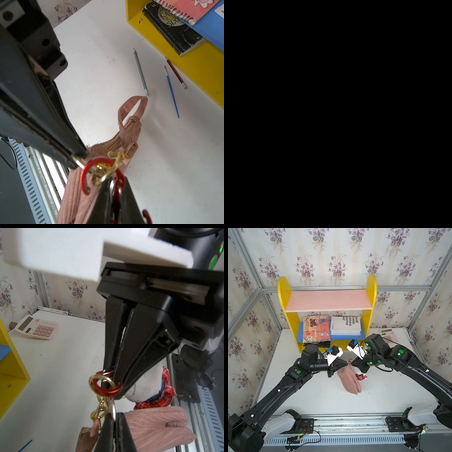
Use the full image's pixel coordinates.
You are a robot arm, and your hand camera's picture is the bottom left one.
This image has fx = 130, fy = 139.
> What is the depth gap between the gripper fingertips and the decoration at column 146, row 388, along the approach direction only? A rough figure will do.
Approximately 4 centimetres
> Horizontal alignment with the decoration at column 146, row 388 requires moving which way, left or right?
Right
